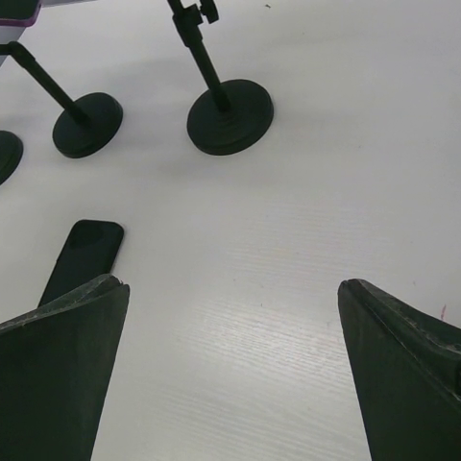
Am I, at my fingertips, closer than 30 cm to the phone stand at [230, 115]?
no
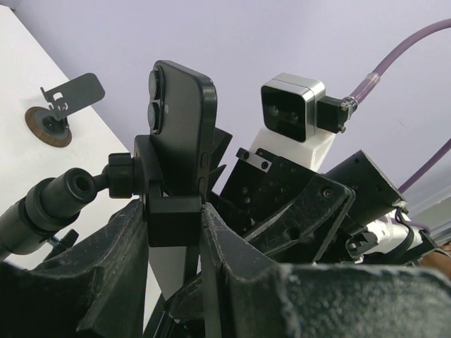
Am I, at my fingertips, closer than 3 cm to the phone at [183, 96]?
no
